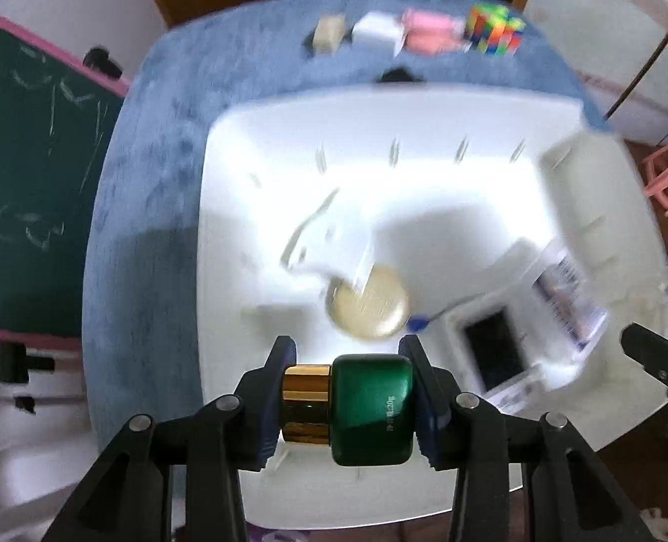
Of the beige block at x=329, y=31 and the round beige disc at x=369, y=304, the lower depth value goes to the round beige disc.
Going straight from the blue-tipped pen at x=420, y=322 to the colourful puzzle cube at x=495, y=29 covers 355mm.
From the camera's viewpoint, the farther of the pink box at x=431, y=27 and the gold cap at x=306, y=404 is the pink box.
